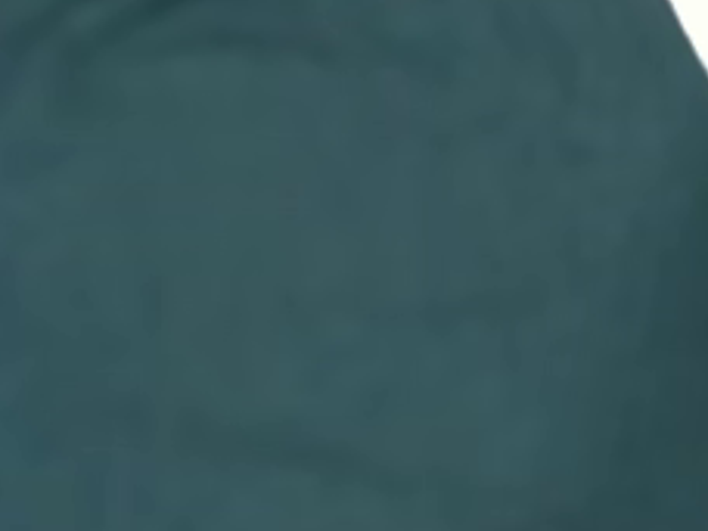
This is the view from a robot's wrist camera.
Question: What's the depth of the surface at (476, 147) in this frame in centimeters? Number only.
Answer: 30.9

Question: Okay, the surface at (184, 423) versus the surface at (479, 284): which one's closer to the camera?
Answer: surface at (479, 284)

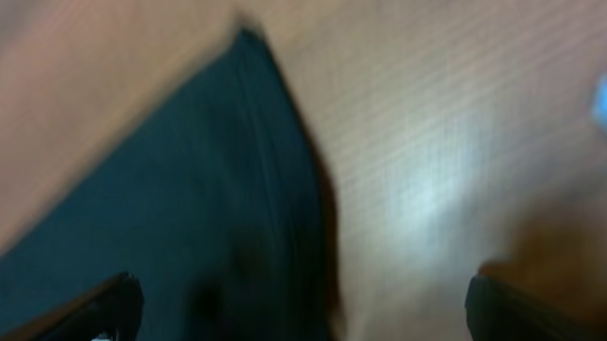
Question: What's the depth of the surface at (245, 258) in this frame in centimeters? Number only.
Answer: 14.1

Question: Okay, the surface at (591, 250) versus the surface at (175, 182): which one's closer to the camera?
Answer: surface at (591, 250)

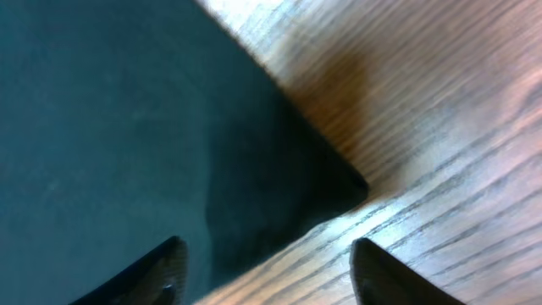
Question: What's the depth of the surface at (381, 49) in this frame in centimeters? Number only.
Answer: 8.5

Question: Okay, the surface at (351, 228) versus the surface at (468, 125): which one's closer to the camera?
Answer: surface at (468, 125)

